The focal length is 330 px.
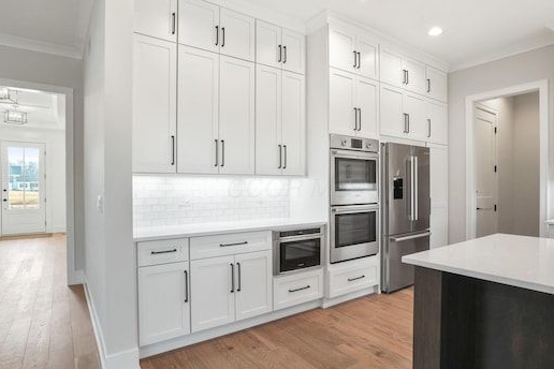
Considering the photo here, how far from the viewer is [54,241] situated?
762cm

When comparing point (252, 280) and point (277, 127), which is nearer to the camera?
point (252, 280)

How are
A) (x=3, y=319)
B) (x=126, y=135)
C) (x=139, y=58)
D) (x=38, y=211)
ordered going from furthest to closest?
(x=38, y=211) > (x=3, y=319) > (x=139, y=58) > (x=126, y=135)

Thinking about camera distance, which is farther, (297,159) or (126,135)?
(297,159)

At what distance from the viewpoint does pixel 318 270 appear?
3.34 meters

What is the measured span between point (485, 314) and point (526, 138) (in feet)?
16.2

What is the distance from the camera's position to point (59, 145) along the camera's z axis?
9.04 m

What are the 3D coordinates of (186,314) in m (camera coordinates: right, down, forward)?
(-0.69, 1.01, 2.58)

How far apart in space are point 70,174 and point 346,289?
3.81 m

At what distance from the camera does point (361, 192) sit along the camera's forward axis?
3.62 m

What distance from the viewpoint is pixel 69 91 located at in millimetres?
4448

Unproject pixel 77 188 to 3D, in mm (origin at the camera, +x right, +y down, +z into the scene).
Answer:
(-2640, 52, 4556)

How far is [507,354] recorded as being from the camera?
1.57 metres

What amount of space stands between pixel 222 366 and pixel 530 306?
193 centimetres

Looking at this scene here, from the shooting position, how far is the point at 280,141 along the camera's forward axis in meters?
3.47

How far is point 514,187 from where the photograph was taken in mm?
5380

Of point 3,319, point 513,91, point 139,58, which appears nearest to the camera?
point 139,58

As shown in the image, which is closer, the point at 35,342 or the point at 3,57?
the point at 35,342

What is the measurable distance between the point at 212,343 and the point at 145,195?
4.59 feet

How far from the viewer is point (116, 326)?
7.33 feet

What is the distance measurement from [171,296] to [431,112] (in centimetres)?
399

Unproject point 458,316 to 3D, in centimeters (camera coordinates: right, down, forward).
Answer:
(95, 69, 166)

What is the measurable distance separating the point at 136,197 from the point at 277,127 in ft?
4.94
